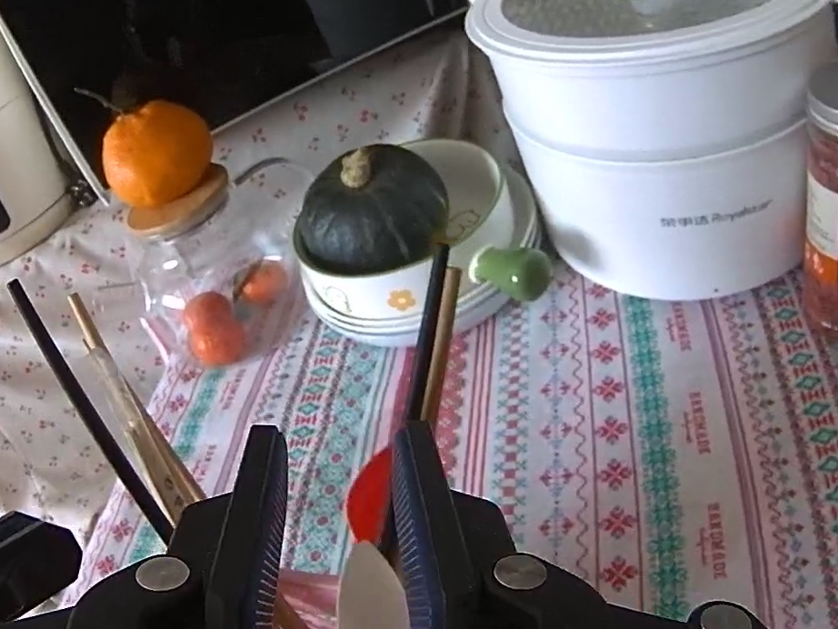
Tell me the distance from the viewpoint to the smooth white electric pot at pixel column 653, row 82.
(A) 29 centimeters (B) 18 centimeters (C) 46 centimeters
(A) 29 centimeters
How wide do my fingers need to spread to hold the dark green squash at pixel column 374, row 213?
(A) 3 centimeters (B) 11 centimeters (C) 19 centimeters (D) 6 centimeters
(B) 11 centimeters
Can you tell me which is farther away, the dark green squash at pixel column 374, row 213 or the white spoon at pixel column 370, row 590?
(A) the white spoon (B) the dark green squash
(B) the dark green squash
